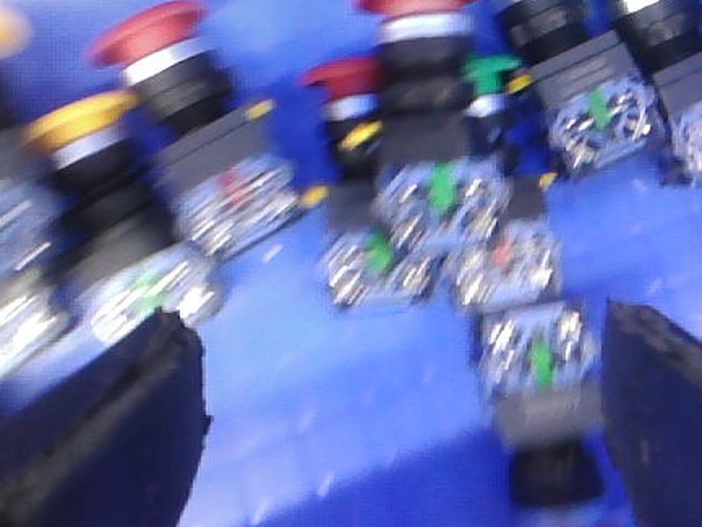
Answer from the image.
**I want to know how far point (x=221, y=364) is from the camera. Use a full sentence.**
From the lens, point (x=221, y=364) is about 271 millimetres away.

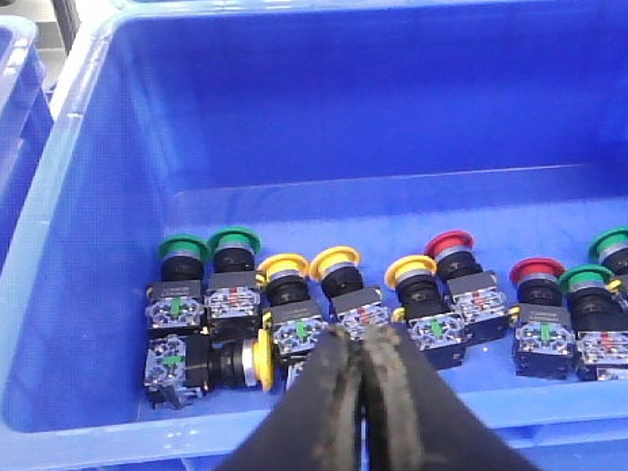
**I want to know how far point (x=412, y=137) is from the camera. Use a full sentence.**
From the lens, point (x=412, y=137) is about 532 millimetres away.

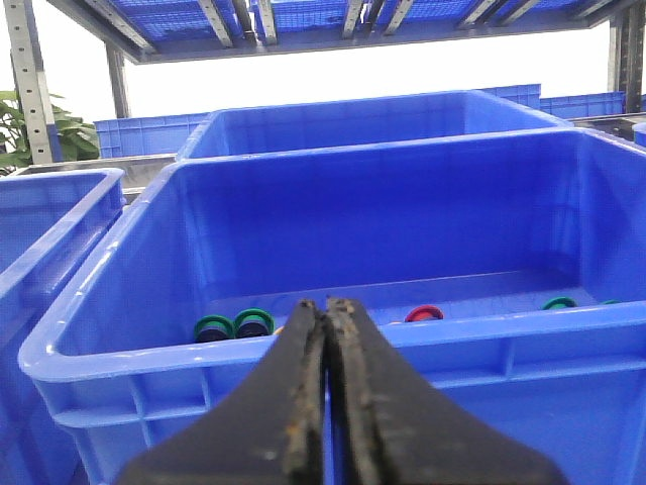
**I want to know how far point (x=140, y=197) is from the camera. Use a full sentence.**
From the lens, point (x=140, y=197) is about 399 millimetres away.

